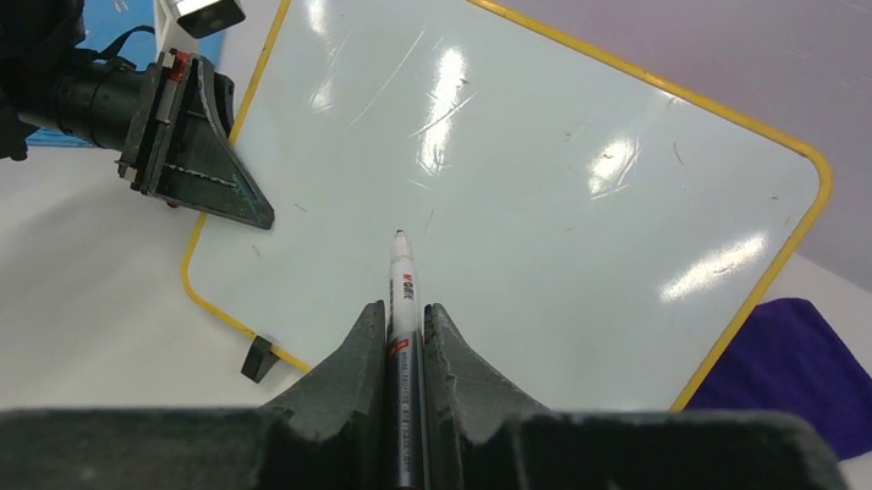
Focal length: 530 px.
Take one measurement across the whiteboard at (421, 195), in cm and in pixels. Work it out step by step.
True size ≈ 34.7 cm
Endpoints: (240, 115), (732, 333)
Size in the image = √((732 - 240)² + (333 - 115)²) = 538 px
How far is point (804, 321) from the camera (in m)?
0.51
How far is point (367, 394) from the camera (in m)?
0.09
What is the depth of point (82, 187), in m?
0.49
